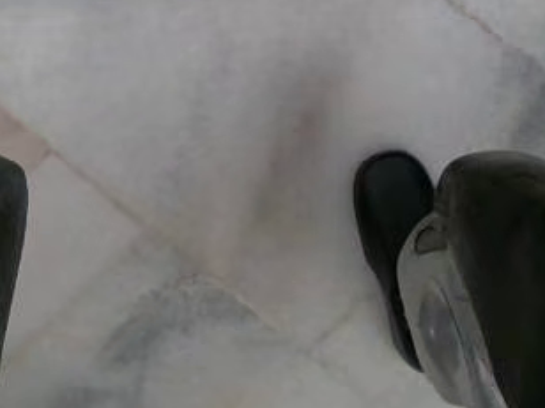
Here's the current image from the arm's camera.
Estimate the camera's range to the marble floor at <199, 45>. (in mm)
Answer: 617 millimeters
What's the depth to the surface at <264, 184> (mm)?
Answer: 638 millimeters
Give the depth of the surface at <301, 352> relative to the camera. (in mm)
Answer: 665 millimeters
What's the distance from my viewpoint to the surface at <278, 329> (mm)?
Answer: 661 millimeters
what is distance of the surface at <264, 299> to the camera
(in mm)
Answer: 656 millimeters
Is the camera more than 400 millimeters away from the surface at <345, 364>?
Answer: yes
